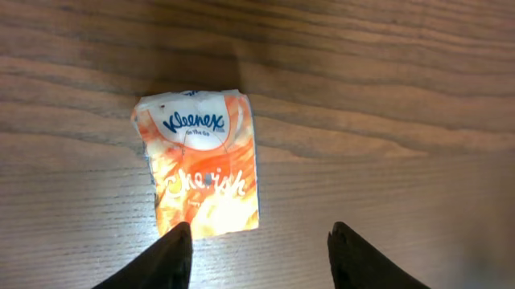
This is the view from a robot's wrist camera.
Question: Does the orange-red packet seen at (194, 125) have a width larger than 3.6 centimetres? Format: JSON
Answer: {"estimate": true}

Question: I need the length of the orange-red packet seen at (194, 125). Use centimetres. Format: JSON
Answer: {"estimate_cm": 7.3}

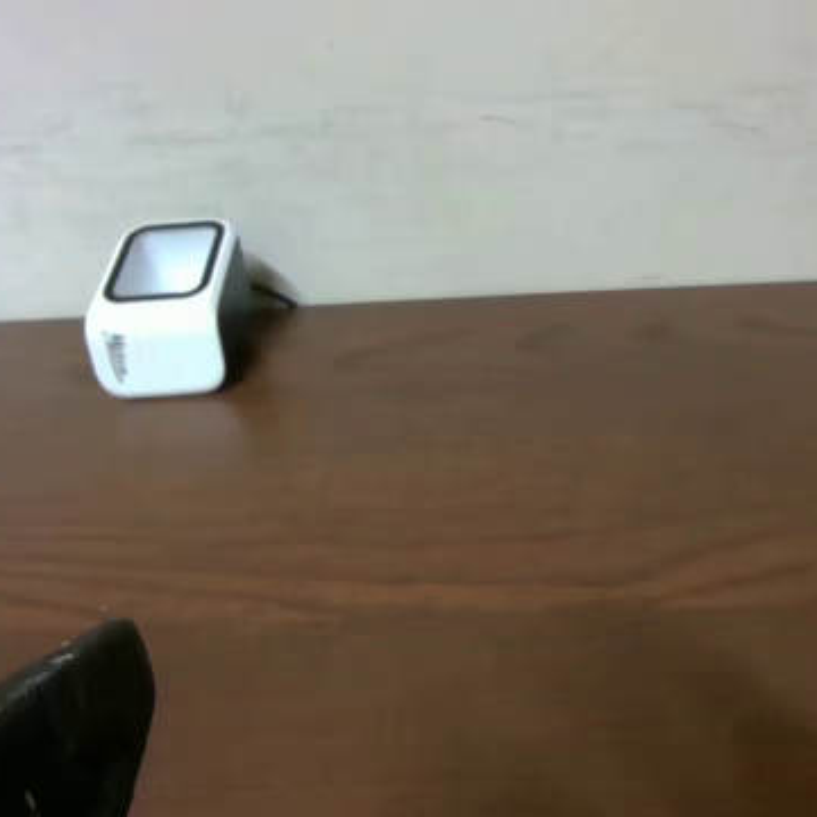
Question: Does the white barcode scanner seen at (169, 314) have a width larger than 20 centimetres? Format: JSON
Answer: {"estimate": false}

